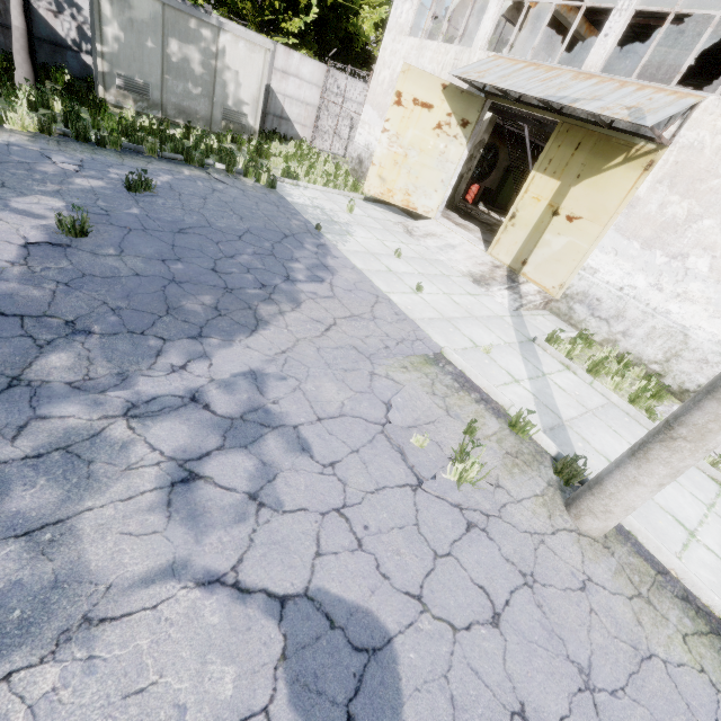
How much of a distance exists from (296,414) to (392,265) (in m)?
6.10

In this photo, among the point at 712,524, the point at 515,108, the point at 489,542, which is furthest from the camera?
the point at 515,108

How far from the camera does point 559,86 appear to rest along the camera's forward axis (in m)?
8.83

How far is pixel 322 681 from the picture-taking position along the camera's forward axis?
232 cm

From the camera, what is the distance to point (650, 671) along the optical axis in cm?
309

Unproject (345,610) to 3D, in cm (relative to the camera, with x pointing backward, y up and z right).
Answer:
(-269, -186, -11)

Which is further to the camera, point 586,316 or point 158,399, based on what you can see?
point 586,316

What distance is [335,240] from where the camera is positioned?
918 centimetres

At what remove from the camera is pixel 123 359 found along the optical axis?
385 centimetres

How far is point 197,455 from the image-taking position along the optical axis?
129 inches

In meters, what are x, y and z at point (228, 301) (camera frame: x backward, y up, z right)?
(-5.39, 0.89, -1.98)

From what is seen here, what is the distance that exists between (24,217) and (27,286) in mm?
1969

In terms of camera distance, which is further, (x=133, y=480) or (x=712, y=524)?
(x=712, y=524)

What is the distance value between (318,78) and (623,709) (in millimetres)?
23441

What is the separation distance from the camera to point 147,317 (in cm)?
452

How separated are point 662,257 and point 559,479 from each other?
6936 mm

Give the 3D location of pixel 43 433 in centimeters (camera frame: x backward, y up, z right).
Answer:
(-297, -60, -261)

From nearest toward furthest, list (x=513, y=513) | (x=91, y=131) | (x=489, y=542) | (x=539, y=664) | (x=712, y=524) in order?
(x=539, y=664) < (x=489, y=542) < (x=513, y=513) < (x=712, y=524) < (x=91, y=131)

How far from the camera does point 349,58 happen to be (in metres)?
20.5

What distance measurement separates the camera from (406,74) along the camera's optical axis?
11.1m

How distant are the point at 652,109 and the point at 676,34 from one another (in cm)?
1603

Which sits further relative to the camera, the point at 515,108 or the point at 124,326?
the point at 515,108

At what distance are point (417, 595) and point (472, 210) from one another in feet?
64.1
